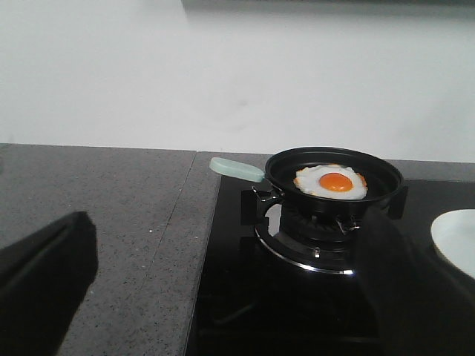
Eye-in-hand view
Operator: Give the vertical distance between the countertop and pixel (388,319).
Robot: 21.3cm.
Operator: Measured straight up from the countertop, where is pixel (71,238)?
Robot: 22.9cm.
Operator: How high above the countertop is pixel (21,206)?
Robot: 0.0cm.
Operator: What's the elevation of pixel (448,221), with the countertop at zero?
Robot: 2.2cm.
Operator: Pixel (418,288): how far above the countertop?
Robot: 22.5cm.
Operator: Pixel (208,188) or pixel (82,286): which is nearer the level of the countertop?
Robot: Pixel (208,188).
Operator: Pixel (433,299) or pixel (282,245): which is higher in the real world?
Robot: Pixel (433,299).
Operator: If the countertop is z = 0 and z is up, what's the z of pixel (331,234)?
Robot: 3.6cm.
